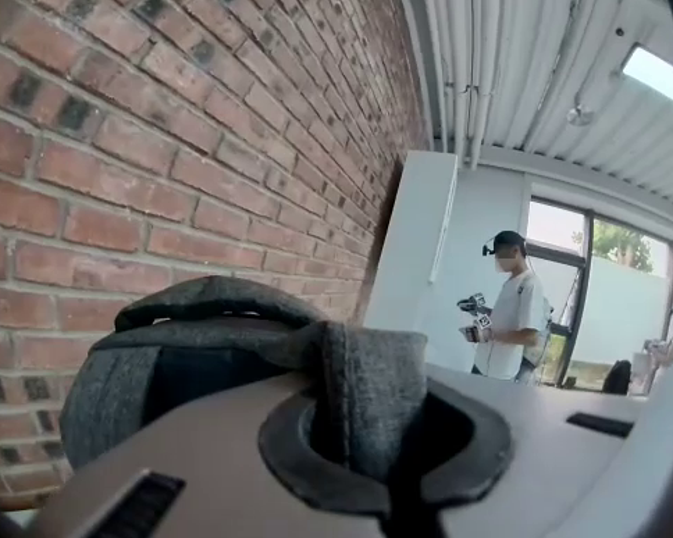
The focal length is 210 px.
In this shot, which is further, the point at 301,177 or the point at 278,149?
the point at 301,177

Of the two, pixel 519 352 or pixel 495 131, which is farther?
pixel 495 131

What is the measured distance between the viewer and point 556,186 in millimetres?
1433

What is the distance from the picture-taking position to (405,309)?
0.92 m

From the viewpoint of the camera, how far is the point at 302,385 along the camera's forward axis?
81mm

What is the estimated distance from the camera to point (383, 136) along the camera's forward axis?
0.81m

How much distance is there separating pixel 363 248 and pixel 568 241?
273.2 cm

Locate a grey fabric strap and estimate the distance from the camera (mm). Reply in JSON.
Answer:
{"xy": [366, 384], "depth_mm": 70}

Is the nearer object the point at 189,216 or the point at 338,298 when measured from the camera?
the point at 189,216

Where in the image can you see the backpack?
(167,349)

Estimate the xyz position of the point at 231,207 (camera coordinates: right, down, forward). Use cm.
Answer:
(-19.9, -11.1, 37.3)

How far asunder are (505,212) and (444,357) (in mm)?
1639

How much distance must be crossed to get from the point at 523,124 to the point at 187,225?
98.13 inches

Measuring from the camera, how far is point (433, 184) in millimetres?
893

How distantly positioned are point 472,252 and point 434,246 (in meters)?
1.28

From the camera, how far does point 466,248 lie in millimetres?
1814

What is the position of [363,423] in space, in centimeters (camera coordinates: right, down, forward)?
(0.8, 5.6, 6.6)

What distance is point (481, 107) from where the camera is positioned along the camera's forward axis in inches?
38.07

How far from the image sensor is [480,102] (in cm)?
92.8
